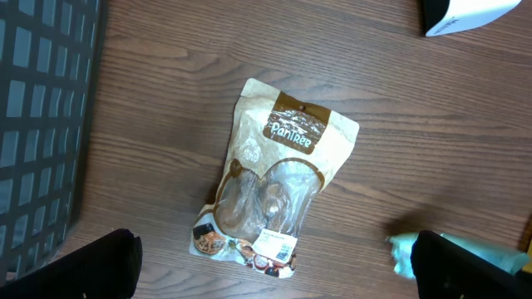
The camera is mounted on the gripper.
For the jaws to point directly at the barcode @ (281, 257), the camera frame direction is down.
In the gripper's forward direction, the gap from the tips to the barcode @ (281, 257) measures 6.7 in.
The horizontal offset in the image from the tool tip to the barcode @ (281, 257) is 0.7 in to the right.
